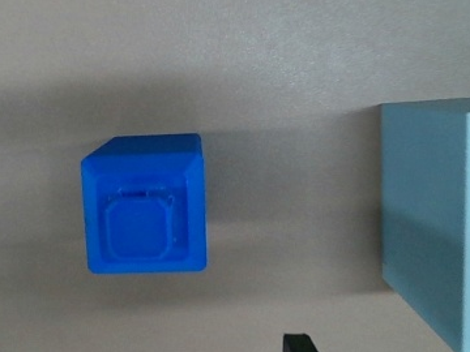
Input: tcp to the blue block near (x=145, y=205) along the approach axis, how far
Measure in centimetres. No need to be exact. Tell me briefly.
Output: About 3 centimetres, forward only.
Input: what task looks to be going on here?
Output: maybe reaching for a block
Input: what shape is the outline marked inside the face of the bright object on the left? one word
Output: octagon
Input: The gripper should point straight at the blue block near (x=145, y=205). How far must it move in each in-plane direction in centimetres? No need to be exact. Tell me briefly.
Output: It needs 0 centimetres to the right and 3 centimetres up.
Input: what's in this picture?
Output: a bright blue block with a recessed face sits on a plain grey surface, with a duller blue boxy object at the right edge and a small black tip at the bottom.
